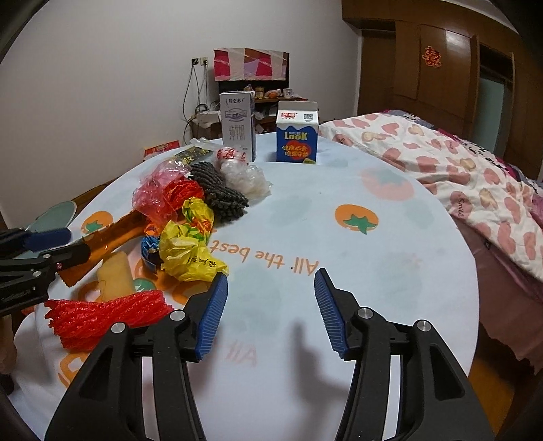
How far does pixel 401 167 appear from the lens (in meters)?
0.663

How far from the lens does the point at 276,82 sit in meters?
2.067

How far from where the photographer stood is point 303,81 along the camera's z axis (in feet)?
8.170

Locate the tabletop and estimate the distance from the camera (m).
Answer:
(356, 237), 0.209 m

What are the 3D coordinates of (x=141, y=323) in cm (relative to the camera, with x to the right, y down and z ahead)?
(-8.0, 6.4, 10.4)

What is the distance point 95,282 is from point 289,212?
234 millimetres

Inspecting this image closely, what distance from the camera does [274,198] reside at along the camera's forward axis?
272 mm

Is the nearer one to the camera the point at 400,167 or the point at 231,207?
the point at 231,207

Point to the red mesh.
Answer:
(105, 315)

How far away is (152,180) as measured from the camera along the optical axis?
0.740 ft

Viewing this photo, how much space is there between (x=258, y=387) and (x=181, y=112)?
2.250 meters

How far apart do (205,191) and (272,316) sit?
162 millimetres

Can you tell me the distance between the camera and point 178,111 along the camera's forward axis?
1754mm

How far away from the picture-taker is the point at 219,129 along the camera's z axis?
66.33 inches

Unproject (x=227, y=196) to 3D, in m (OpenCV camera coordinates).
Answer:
(-0.045, -0.029, 0.230)

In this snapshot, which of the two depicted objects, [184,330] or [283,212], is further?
[283,212]

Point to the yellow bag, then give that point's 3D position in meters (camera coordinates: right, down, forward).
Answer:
[187,251], at (-0.061, 0.022, 0.150)

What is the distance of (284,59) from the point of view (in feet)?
6.368

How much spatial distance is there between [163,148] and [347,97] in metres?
3.405

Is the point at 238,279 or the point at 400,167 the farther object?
the point at 400,167
